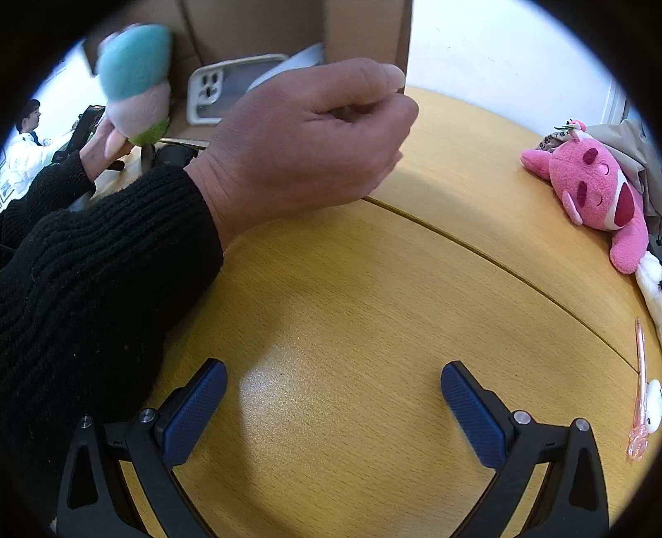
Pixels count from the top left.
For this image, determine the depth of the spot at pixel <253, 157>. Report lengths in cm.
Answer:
9.9
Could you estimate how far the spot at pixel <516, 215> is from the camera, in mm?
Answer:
193
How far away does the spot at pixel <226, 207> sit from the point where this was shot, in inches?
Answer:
4.4
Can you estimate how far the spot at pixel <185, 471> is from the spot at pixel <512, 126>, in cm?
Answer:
88.0
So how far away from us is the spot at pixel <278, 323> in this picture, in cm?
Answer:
12.9
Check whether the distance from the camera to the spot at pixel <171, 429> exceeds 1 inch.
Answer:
Yes
